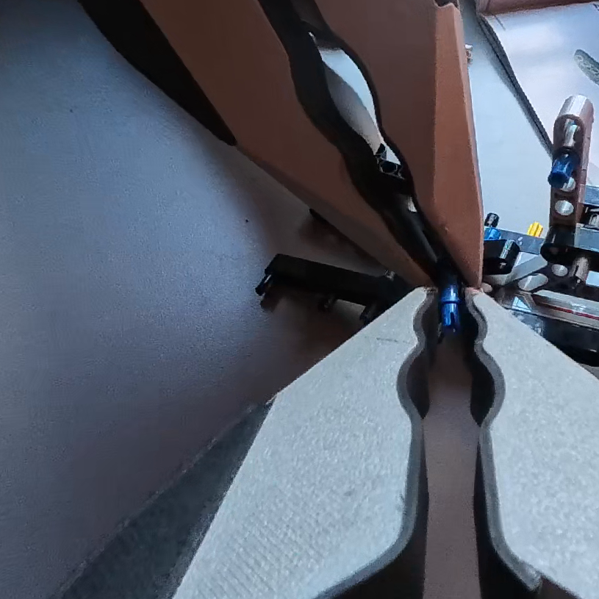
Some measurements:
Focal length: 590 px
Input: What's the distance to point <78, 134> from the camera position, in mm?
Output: 278 millimetres
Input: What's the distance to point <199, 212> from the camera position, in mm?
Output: 244 millimetres
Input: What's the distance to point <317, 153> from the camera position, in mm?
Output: 148 millimetres
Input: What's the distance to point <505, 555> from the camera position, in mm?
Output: 65 millimetres
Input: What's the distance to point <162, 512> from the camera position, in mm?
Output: 82 millimetres
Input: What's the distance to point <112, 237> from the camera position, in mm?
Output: 242 millimetres
